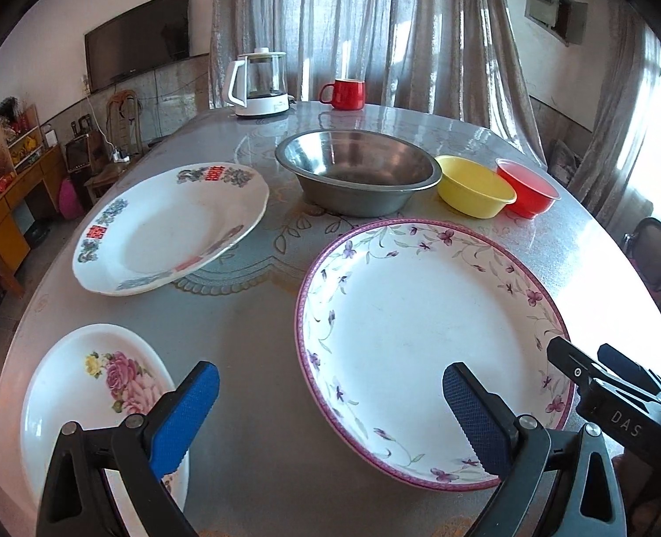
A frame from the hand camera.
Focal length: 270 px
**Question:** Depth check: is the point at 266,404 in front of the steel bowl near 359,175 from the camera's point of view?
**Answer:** yes

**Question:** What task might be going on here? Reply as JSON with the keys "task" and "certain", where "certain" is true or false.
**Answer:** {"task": "handling or sorting dishes on a table with grippers", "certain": false}

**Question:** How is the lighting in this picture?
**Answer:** Bright daylight, with glare on the right

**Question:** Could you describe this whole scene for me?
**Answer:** Several patterned plates, a metal bowl, two smaller colourful bowls, a red mug and a glass pitcher sit on a shiny patterned tabletop. Two dark grippers with blue pads reach in from the bottom and right edges. Behind the table are silvery curtains, a wall-mounted screen and some wooden furniture.

